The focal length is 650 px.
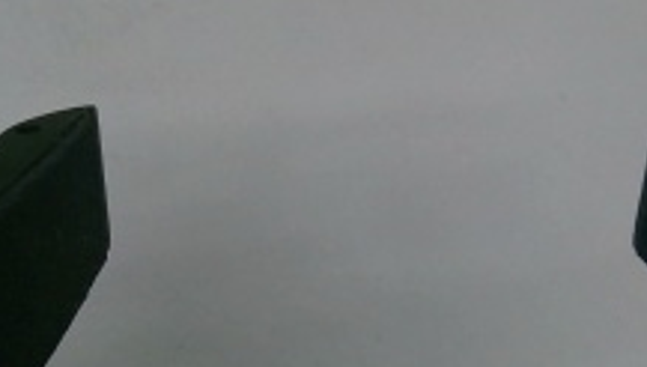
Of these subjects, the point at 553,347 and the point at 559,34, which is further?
the point at 559,34

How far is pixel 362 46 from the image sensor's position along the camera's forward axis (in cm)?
20.9

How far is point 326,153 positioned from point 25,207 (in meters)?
0.118

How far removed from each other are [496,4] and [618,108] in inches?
2.19

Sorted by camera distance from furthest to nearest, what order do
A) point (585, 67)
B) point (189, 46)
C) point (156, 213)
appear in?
point (585, 67) > point (189, 46) > point (156, 213)

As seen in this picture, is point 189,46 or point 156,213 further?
point 189,46

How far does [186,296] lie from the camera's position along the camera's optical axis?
0.165m

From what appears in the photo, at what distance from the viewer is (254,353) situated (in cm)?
16.2

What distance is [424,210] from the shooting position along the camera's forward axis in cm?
18.7

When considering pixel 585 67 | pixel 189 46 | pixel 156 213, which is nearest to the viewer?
pixel 156 213

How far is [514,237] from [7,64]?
0.506 ft

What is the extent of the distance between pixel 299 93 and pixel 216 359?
81 millimetres

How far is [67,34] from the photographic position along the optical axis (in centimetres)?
19.3

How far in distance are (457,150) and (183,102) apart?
0.084 m

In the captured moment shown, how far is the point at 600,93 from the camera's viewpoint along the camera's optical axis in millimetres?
218

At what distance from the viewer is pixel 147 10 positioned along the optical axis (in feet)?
0.660

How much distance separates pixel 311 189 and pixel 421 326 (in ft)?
0.156

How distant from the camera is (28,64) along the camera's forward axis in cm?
18.6

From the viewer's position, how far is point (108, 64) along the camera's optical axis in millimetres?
190

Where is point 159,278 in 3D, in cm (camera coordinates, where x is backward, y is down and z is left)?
(-16.6, 2.4, 4.1)

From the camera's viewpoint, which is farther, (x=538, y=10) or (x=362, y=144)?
(x=538, y=10)

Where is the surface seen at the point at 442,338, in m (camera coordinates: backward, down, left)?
(-0.171, 0.040, -0.031)

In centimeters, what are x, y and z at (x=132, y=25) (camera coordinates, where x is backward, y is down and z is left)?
(-19.8, -4.9, 5.9)
